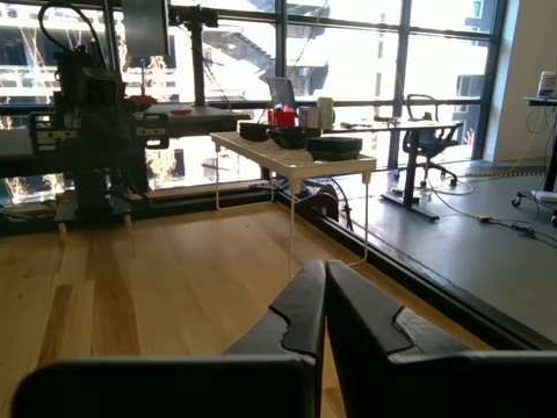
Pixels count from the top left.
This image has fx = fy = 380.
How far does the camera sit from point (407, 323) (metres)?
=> 0.067 metres
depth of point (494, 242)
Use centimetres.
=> 266.5 centimetres
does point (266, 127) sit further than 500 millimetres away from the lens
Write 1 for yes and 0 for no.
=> 1
